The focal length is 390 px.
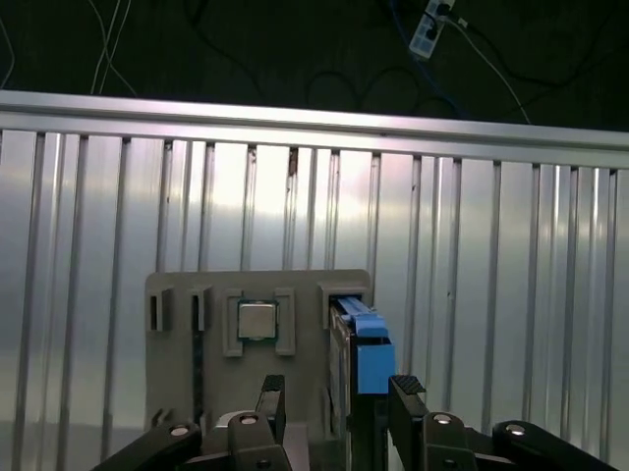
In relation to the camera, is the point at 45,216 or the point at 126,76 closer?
the point at 45,216

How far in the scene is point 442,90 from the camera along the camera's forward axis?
1.234 meters

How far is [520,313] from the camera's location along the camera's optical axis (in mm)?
376

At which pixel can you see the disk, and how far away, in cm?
(365, 358), 21.0 cm

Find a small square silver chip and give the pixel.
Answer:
[257, 321]

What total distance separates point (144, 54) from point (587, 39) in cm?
141.9

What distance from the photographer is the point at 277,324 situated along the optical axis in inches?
13.83

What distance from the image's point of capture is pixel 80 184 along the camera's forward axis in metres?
0.367

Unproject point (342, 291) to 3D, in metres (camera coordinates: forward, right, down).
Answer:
(0.328, 0.025, 0.043)

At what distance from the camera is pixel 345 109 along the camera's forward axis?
1224 millimetres

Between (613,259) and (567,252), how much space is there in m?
0.048

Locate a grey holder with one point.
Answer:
(176, 293)

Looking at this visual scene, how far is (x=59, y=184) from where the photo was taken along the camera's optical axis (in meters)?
0.366

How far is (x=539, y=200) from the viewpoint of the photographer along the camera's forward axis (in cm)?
38.2

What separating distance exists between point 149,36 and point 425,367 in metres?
1.291

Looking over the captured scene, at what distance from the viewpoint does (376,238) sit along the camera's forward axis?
1.228 ft

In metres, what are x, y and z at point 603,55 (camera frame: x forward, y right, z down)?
(1.250, 0.944, -0.604)

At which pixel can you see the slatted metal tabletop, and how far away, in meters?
(490,293), 0.376 meters

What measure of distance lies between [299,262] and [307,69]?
1019mm

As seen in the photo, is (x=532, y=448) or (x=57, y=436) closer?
(x=532, y=448)

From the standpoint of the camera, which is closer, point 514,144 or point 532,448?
point 532,448
